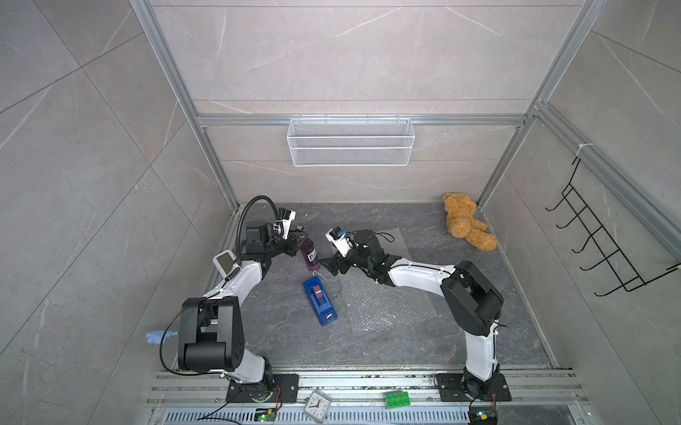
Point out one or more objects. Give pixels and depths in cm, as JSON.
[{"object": "brown teddy bear", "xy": [463, 225], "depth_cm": 94.9}, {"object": "white wire mesh basket", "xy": [386, 149], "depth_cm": 100.6}]
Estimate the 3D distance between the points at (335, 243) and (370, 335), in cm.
32.9
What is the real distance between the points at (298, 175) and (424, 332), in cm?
80.2
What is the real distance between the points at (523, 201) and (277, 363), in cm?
106.1
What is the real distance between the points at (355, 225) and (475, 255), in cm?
51.0
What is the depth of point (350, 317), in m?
0.877
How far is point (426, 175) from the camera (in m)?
1.155
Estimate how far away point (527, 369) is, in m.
0.807
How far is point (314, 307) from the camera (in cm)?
86.6
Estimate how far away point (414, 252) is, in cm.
105.9
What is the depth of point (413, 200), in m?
1.269
